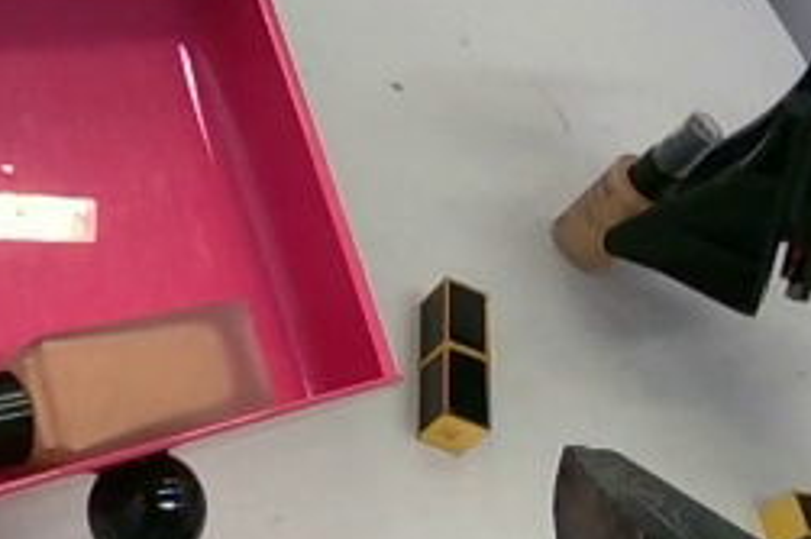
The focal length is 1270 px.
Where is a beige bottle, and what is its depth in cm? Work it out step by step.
Pixel: (85, 392)
Edge pixels: (62, 338), (91, 454)
Apparent size = √((91 - 62)² + (454 - 338)²) = 120 px
Real size ≈ 2.9 cm
Distance = focal length × real size / apparent size = 1270 × 2.9 / 120 = 30.7 cm
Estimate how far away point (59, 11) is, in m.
0.372
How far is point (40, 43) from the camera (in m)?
0.365
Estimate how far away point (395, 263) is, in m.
0.586
